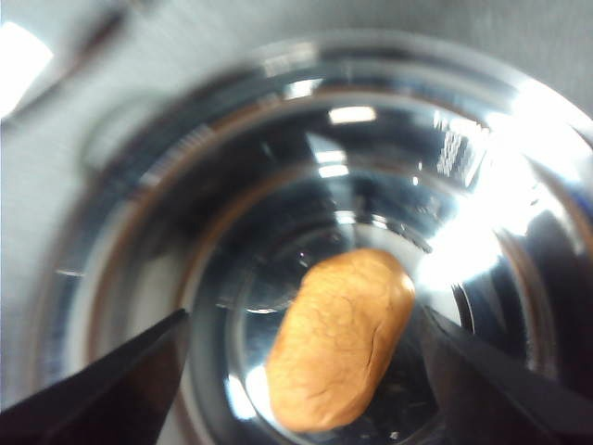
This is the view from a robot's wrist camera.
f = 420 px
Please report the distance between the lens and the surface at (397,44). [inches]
6.4 inches, roughly.
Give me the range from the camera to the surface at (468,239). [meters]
It's roughly 0.219 meters from the lens.
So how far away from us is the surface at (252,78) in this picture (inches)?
The camera is 7.4 inches from the surface at (252,78).
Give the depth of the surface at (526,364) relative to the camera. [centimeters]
Approximately 19.9 centimeters.
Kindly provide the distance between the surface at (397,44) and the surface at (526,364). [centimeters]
It comes to 15.7 centimeters.
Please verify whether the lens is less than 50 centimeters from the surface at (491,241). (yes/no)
Yes
